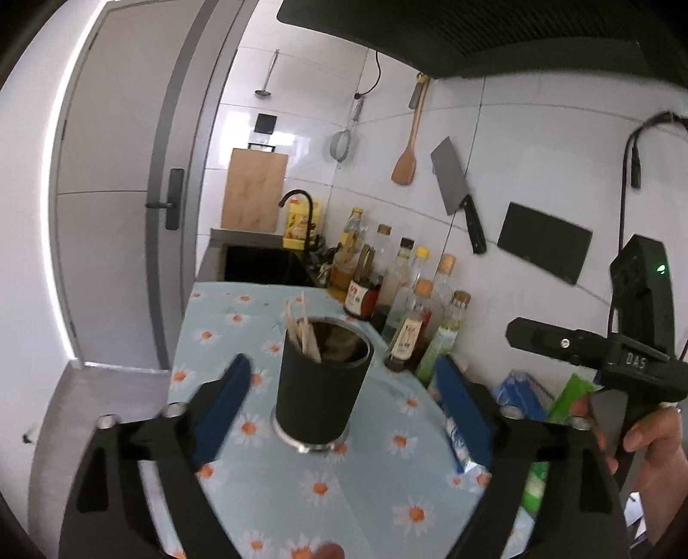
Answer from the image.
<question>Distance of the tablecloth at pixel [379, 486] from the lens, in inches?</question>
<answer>roughly 11.1 inches</answer>
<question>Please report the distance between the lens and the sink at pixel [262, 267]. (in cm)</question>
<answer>roughly 115.6 centimetres</answer>
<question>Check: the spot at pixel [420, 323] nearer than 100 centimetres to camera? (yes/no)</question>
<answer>yes</answer>
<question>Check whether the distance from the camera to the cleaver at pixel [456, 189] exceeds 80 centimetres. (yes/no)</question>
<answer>no</answer>
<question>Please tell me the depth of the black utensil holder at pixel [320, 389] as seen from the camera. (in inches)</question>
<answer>roughly 10.9 inches</answer>
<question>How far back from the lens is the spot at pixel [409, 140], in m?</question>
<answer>roughly 0.661 metres</answer>
